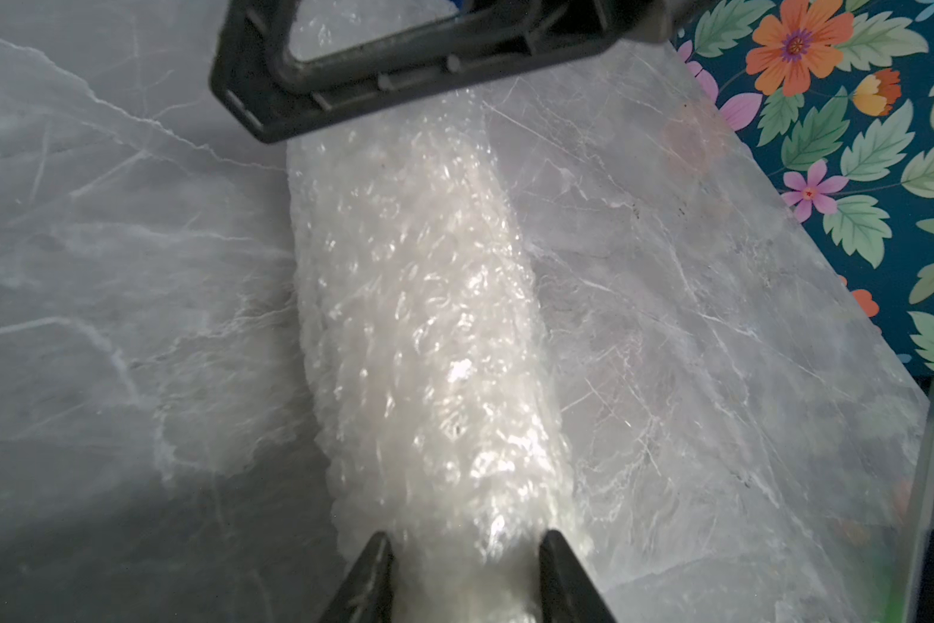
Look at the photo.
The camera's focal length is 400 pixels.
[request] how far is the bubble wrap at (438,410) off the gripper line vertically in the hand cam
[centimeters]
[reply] up by 2.8
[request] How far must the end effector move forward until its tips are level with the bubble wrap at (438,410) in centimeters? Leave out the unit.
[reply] 1.4
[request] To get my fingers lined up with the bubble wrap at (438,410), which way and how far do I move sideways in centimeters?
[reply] left by 0.9
